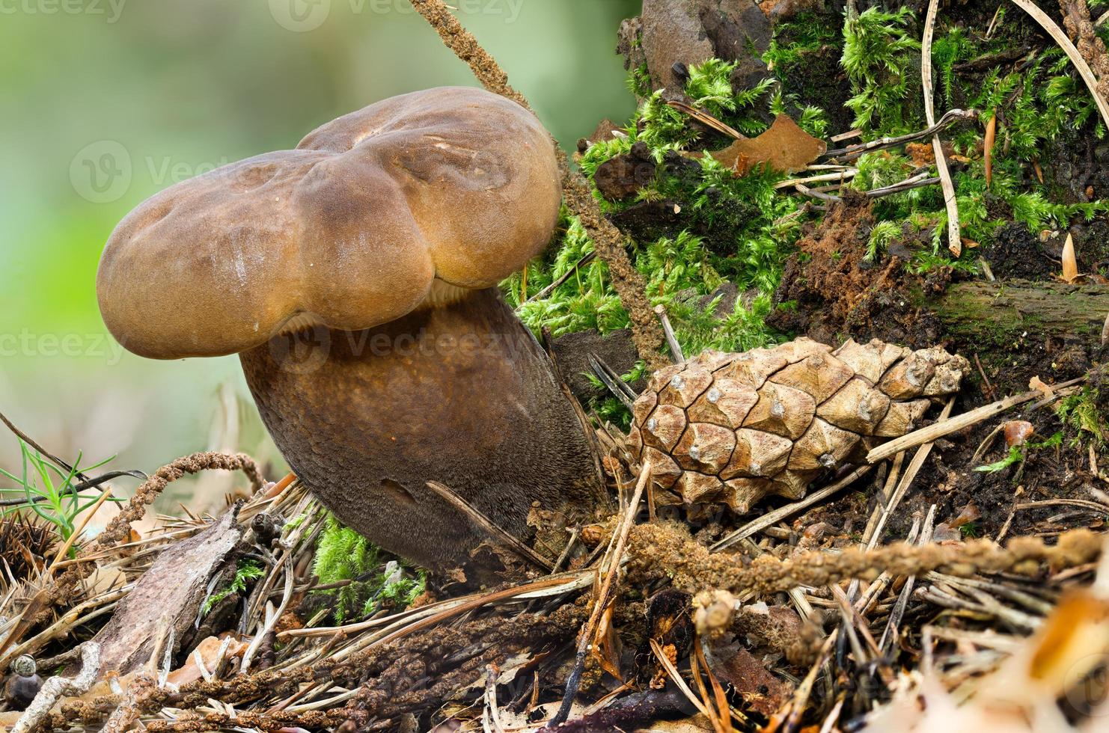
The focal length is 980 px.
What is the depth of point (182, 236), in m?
0.129
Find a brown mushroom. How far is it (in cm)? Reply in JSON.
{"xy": [372, 314], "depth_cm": 12.9}
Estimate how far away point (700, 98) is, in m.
0.198
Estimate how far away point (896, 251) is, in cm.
15.3
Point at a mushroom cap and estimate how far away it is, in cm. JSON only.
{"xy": [336, 227], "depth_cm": 12.7}
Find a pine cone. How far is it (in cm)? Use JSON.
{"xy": [779, 415], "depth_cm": 13.8}
